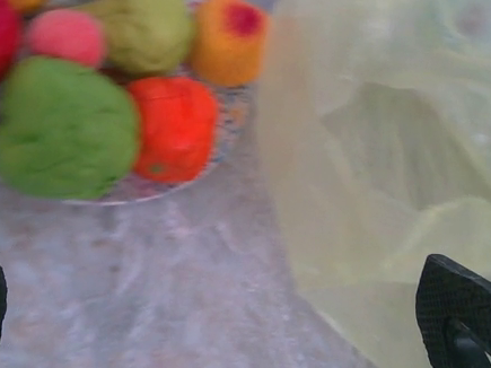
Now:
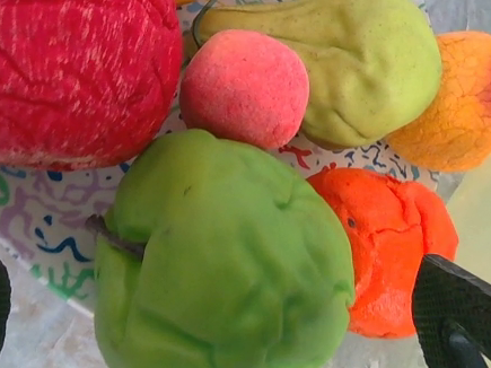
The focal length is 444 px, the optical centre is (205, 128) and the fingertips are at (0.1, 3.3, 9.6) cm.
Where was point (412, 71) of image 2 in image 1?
[161, 16]
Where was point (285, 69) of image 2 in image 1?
[80, 23]
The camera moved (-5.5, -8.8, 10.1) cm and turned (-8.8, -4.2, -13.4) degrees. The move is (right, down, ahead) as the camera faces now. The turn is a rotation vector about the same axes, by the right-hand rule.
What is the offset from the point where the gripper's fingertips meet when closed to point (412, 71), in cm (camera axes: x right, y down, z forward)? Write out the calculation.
In image 1: (161, 16)
Lens distortion: small
Corrected for the turn = (161, 16) rotated by (8.8, 4.2, 13.4) degrees = (229, -63)
Parallax in x = 229 - 412 = -183 px
Pixels from centre = 229 - 205 = 24 px
Depth = (focal length × move right - pixels from centre × move ahead) / parallax = (444 × (-5.5) - 24 × 10.1) / (-183) = (-2442 - 242.4) / (-183) = -2684.4 / (-183) = 14.7 cm
Right of the camera = (x - centre x) × depth / focal length = (412 - 205) × 14.7 / 444 = 6.9 cm
Down from the camera = (y - centre y) × depth / focal length = (71 - 128) × 14.7 / 444 = -1.9 cm
From the fingertips = (right, down, depth) - fingertips = (6.9, -1.9, 14.7) - (0.1, 3.3, 9.6) = (6.8, -5.2, 5.1) cm
Is that point where the fingertips would close? no
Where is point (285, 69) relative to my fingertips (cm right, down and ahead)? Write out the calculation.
In image 1: (80, 23)
Lens distortion: small
Corrected for the turn = (80, 23) rotated by (8.8, 4.2, 13.4) degrees = (145, -73)
Parallax in y = -73 - 69 = -142 px
Pixels from centre = -73 - 128 = -201 px
Depth = (focal length × move down - pixels from centre × move ahead) / parallax = (444 × (-8.8) - (-201) × 10.1) / (-142) = (-3907.2 - (-2030.1)) / (-142) = -1877.1 / (-142) = 13.2 cm
Right of the camera = (x - centre x) × depth / focal length = (285 - 205) × 13.2 / 444 = 2.4 cm
Down from the camera = (y - centre y) × depth / focal length = (69 - 128) × 13.2 / 444 = -1.8 cm
From the fingertips = (right, down, depth) - fingertips = (2.4, -1.8, 13.2) - (0.1, 3.3, 9.6) = (2.3, -5.1, 3.6) cm
Is that point where the fingertips would close? no
